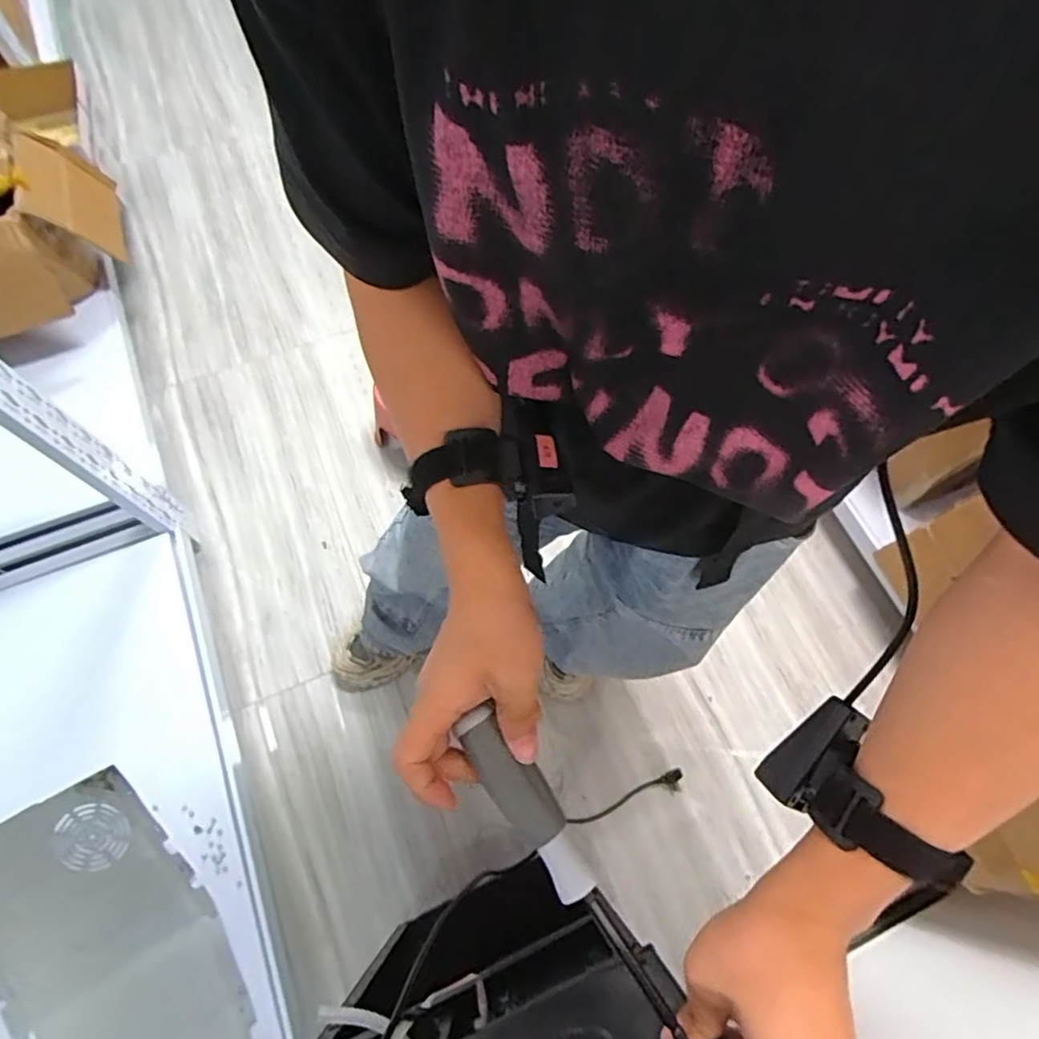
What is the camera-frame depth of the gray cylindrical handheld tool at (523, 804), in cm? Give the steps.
Opposite edges: (467, 713), (586, 896)
Actual size across the view ~ 12.3 cm
Size in the image = sqrt((586 - 467)**2 + (896 - 713)**2) = 218 px
Focal length ~ 610 px
Distance = focal length * actual size / size in the image = 610 * 12.3 / 218 = 34.4 cm
